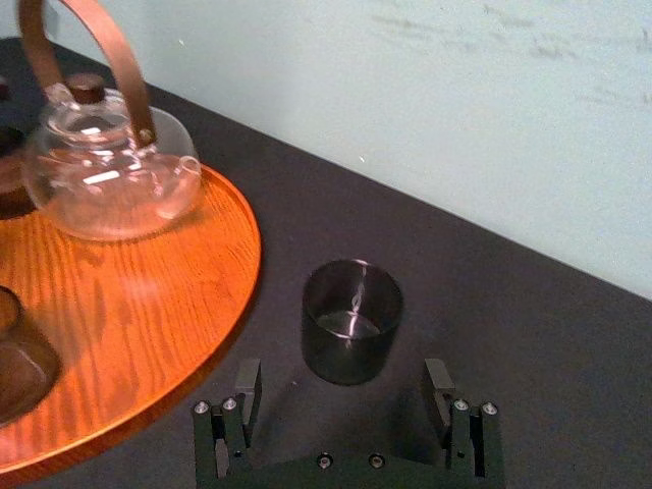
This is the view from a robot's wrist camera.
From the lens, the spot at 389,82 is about 39 cm away.
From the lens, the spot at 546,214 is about 37 cm away.
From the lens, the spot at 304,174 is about 46 cm away.
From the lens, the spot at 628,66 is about 28 cm away.
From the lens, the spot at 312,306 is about 29 cm away.
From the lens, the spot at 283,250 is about 37 cm away.
